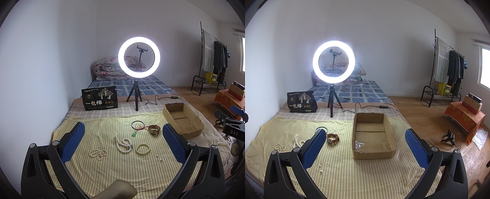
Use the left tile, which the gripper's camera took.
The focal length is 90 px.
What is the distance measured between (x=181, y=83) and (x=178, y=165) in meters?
2.18

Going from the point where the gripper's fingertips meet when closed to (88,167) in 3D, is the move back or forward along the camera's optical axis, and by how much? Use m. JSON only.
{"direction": "forward", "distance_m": 0.130}

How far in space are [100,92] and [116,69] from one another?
76.8 cm

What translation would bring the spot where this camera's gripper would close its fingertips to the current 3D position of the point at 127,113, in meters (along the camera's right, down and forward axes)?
(0.028, 0.069, 0.462)

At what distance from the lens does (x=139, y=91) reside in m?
0.66

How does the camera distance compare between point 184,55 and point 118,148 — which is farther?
point 184,55

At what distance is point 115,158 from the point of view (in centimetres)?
30.8

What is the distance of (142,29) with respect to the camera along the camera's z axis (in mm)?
1421

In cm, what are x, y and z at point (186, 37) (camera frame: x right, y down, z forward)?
(143.5, -133.4, 144.2)

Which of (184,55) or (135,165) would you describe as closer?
(135,165)

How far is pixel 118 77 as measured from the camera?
1.33 meters

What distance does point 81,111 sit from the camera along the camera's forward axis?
0.60 m

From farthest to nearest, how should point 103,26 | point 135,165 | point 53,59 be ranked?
point 103,26 → point 53,59 → point 135,165

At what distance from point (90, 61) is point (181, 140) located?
1.35 m

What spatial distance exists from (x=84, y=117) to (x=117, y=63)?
91.1 cm

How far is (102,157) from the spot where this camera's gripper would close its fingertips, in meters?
0.28

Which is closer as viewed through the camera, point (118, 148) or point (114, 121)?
point (118, 148)

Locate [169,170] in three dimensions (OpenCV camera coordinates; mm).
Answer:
(172, 274, 237)

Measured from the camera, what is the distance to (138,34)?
1.47m

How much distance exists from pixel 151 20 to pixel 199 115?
1.81m

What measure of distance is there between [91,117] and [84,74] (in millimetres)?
630

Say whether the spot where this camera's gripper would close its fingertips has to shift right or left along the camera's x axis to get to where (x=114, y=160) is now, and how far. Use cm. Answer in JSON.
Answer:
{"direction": "left", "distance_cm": 3.2}

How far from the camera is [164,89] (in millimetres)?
988

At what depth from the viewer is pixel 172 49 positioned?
1602 millimetres

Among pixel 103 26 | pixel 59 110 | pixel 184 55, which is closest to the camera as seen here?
pixel 59 110

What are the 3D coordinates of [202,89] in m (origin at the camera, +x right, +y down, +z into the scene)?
(2.040, -0.185, 1.767)

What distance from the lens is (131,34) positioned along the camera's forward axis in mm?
1467
